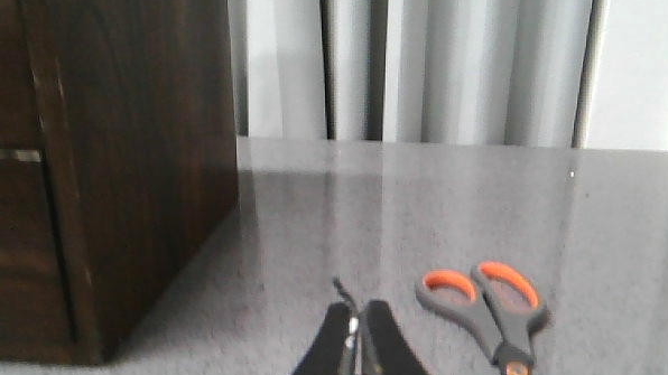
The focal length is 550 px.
### If you swept your gaze across the photo from one side edge to the other, which edge, left or right, should you start from to reach the scissors seen at (x=501, y=322) as early as possible?
right

### Which side of the scissors seen at (x=501, y=322) would you tap to send it away from the middle of the picture, left or right?
left

